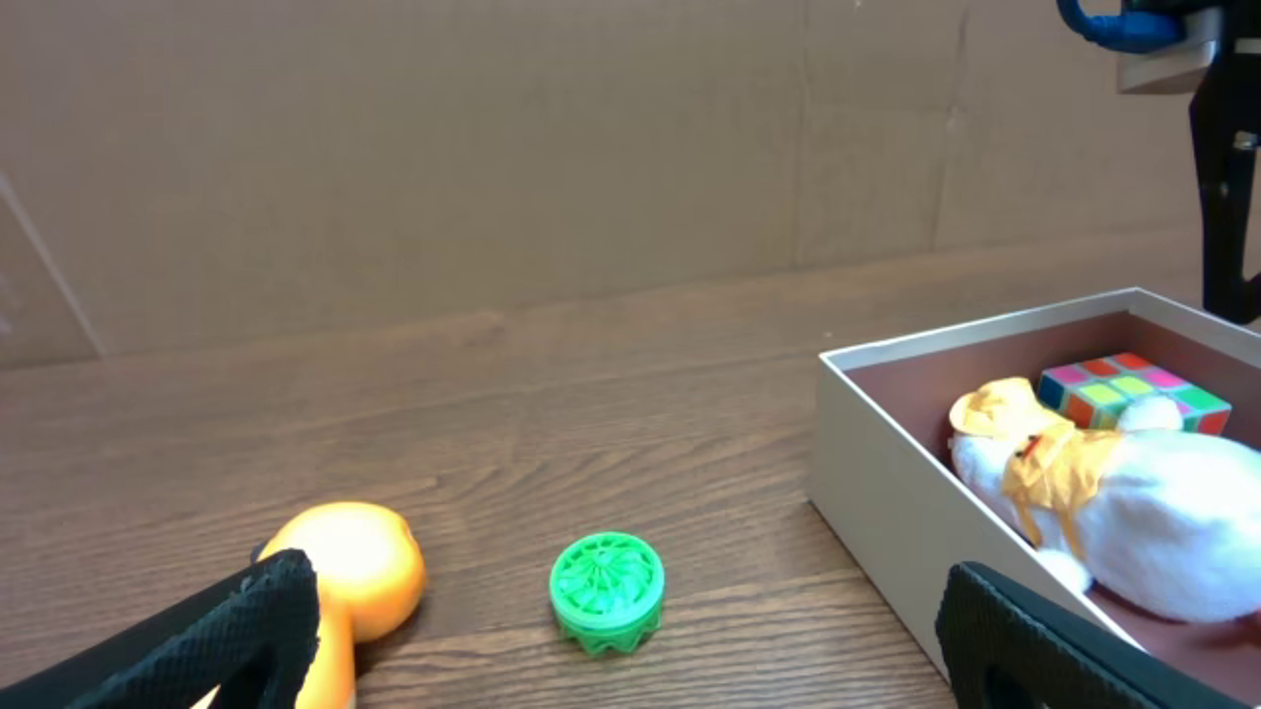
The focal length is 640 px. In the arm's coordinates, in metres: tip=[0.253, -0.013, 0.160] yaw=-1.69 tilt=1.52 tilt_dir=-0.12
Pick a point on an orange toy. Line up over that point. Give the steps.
Orange toy: at (355, 580)
Where the gripper would land: below the image
Error right in the image ≈ -0.124 m
Error up in the image ≈ 0.117 m
Image right, in the arm's axes = (cos(yaw), sin(yaw)) = (cos(-1.69), sin(-1.69)) = (-0.119, -0.993)
Image up, in the arm's axes = (-sin(yaw), cos(yaw)) = (0.993, -0.119)
Move = error right · image right + error up · image up = -0.124 · (-0.119, -0.993) + 0.117 · (0.993, -0.119) = (0.131, 0.109) m
Target = tip + move = (0.253, -0.013) + (0.131, 0.109) = (0.384, 0.096) m
Length of the move = √(0.131² + 0.109²) = 0.170 m
Already lined up (within 0.02 m)? 0.170 ≥ 0.02, so no
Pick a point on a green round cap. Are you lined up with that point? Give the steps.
Green round cap: at (605, 589)
Where the gripper would land: below the image
Error right in the image ≈ -0.022 m
Error up in the image ≈ 0.126 m
Image right, in the arm's axes = (cos(yaw), sin(yaw)) = (cos(-1.69), sin(-1.69)) = (-0.119, -0.993)
Image up, in the arm's axes = (-sin(yaw), cos(yaw)) = (0.993, -0.119)
Move = error right · image right + error up · image up = -0.022 · (-0.119, -0.993) + 0.126 · (0.993, -0.119) = (0.128, 0.007) m
Target = tip + move = (0.253, -0.013) + (0.128, 0.007) = (0.381, -0.006) m
Length of the move = √(0.128² + 0.007²) = 0.128 m
Lined up (within 0.02 m)? 0.128 ≥ 0.02, so no
